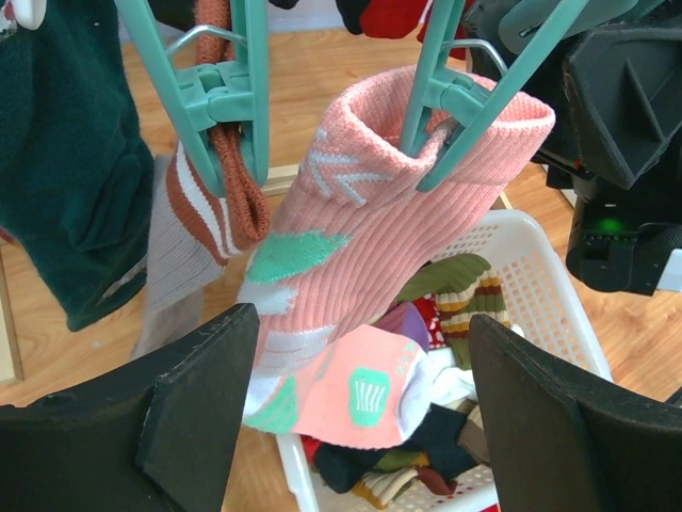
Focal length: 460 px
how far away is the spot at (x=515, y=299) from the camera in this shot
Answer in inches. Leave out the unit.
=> 21.3
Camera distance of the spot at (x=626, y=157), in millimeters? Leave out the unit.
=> 180
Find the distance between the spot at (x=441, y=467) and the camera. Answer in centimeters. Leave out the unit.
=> 38.4
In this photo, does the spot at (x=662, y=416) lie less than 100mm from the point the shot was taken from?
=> yes
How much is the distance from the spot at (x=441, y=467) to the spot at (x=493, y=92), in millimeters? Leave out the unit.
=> 361
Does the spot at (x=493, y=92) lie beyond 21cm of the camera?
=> no
